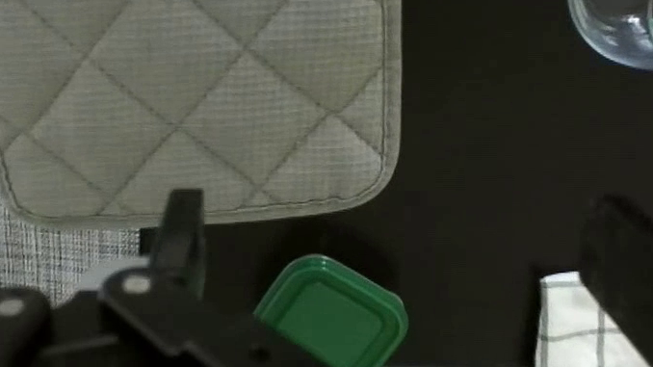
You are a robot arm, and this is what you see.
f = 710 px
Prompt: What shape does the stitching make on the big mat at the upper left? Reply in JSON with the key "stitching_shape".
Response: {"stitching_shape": "diamonds"}

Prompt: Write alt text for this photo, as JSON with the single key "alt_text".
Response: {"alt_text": "A dark surface seen from above, with a quilted grey mat, a green container, a clear glass item and a white cloth, and black gripper parts at the edges"}

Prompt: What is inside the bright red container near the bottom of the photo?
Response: The container near the bottom is green, not red, and nothing can be seen inside it.

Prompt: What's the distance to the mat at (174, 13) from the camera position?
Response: 31.3 centimetres

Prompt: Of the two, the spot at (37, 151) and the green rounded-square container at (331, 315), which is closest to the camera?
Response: The spot at (37, 151)

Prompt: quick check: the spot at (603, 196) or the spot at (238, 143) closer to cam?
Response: The spot at (238, 143)

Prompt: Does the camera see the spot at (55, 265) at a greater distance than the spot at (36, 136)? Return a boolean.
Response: True

